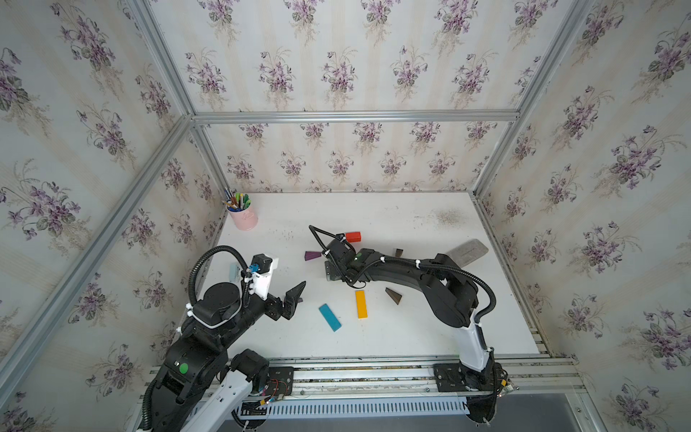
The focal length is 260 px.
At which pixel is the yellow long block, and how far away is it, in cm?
(361, 305), 88.8 cm
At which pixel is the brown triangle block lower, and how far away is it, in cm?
(396, 297), 88.2 cm
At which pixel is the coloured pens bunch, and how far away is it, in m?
(235, 202), 1.041 m
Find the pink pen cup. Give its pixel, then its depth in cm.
(247, 220), 102.8 cm
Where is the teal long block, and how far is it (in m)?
(324, 309), 0.871 m
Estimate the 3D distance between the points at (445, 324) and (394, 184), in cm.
78.8
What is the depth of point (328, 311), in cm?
86.3
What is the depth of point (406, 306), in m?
0.89
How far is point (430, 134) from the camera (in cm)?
106.2
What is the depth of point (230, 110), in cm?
96.1
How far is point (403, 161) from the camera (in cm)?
115.5
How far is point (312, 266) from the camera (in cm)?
98.3
